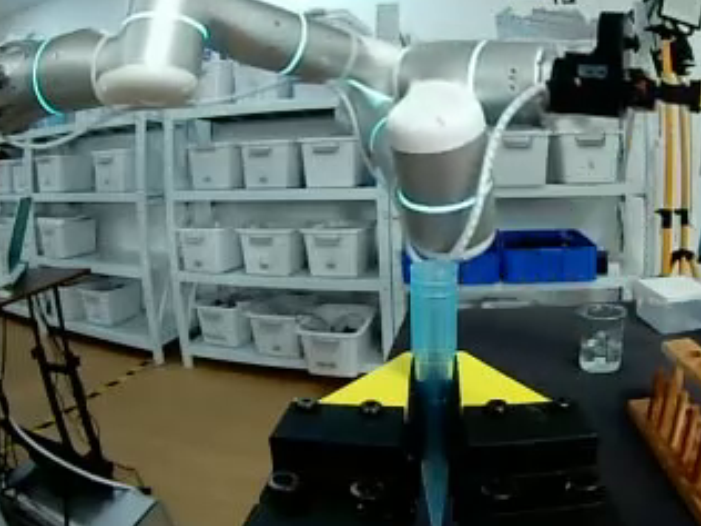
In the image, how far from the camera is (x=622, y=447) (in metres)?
0.383

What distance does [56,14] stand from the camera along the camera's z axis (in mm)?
3057

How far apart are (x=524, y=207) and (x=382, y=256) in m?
0.885

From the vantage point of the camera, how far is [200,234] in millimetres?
2299

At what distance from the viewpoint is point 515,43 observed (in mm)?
441

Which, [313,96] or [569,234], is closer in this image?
[313,96]

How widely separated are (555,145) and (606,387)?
60.86 inches

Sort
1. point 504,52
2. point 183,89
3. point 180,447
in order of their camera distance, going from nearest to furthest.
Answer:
point 504,52 < point 183,89 < point 180,447

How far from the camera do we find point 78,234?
110.17 inches

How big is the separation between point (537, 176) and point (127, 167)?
216.1cm

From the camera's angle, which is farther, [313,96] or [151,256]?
[151,256]

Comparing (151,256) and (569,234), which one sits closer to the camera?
(569,234)

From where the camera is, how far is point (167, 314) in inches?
107.00

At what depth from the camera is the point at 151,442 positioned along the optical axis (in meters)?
1.718

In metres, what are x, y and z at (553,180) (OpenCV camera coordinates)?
(0.879, -0.346, 1.877)

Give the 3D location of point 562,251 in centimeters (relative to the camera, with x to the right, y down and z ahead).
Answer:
(87.2, -3.0, 180.4)

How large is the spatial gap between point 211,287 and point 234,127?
97.4cm

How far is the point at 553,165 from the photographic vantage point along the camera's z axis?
1.848 metres

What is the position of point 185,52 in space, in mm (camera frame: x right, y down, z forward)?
(-217, -250, 517)

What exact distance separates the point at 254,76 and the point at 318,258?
932 millimetres

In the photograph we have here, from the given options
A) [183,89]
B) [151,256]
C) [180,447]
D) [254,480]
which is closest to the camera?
[183,89]

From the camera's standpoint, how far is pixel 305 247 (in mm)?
2376

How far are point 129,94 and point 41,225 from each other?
112.72 inches
